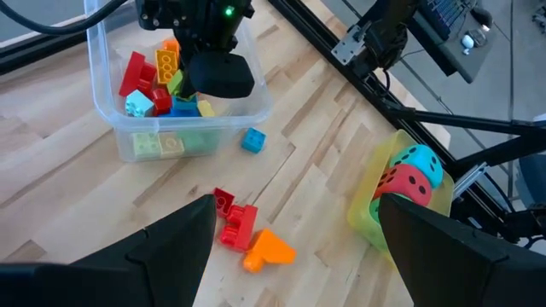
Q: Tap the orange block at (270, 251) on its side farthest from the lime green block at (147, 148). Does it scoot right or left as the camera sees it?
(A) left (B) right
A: A
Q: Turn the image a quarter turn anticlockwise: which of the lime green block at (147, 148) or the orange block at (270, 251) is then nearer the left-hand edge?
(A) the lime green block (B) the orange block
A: A
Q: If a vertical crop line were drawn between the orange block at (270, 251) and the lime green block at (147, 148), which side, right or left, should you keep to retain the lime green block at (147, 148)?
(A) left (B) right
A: A
